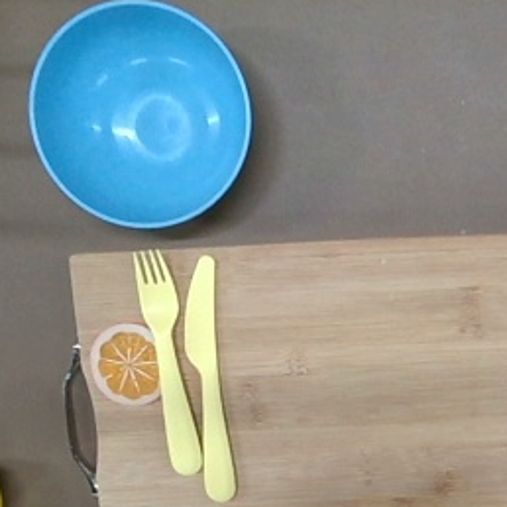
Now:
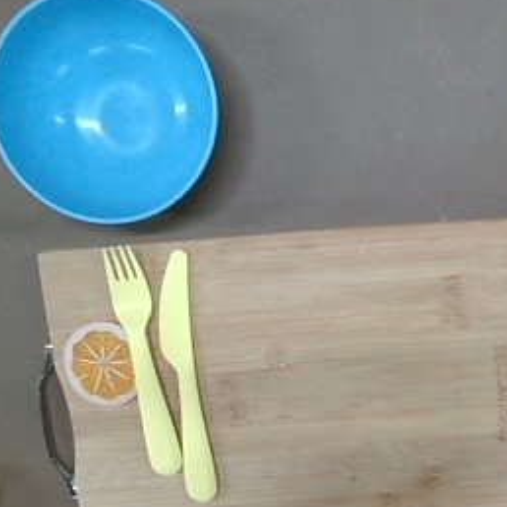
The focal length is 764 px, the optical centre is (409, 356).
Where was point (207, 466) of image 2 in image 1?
[226, 467]
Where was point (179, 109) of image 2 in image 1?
[212, 120]
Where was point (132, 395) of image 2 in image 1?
[156, 396]
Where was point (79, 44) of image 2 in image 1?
[119, 56]
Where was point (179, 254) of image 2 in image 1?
[207, 260]
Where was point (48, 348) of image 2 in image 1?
[75, 348]
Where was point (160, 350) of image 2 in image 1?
[185, 353]
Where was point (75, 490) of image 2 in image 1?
[96, 487]
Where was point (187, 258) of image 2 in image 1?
[214, 264]
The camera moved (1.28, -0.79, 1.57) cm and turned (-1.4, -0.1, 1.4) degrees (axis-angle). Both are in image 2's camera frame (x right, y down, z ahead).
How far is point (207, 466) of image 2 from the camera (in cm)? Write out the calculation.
In image 1: (226, 467)
Lens distortion: small
Without the rotation = (226, 467) rotated by (1.4, 0.1, -1.4) degrees = (231, 452)
Disparity in x = 231 - 207 = 24 px
Pixels from centre = 231 - 409 = -178 px
Depth = (focal length · move right - pixels from centre · move ahead) / disparity = (764 · 1.28 - (-178) · 1.57) / 24 = (977.92 - (-279.46)) / 24 = 1257.38 / 24 = 52.4 cm
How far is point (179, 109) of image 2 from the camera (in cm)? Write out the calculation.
In image 1: (212, 120)
Lens distortion: small
Without the rotation = (212, 120) rotated by (1.4, 0.1, -1.4) degrees = (206, 104)
Disparity in x = 206 - 179 = 27 px
Pixels from centre = 206 - 409 = -203 px
Depth = (focal length · move right - pixels from centre · move ahead) / disparity = (764 · 1.28 - (-203) · 1.57) / 27 = (977.92 - (-318.71)) / 27 = 1296.63 / 27 = 48.0 cm
